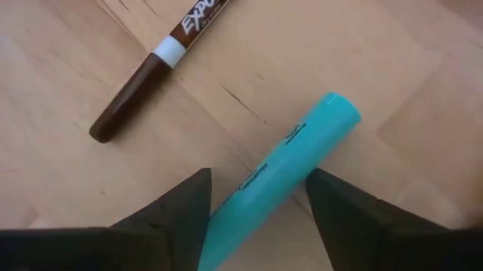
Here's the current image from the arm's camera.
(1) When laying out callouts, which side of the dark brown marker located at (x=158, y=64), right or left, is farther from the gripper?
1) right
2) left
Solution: 2
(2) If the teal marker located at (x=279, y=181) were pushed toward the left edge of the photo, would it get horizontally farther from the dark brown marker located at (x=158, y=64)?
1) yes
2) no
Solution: 2
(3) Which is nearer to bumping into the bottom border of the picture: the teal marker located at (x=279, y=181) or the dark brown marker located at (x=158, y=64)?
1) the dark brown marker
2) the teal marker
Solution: 2
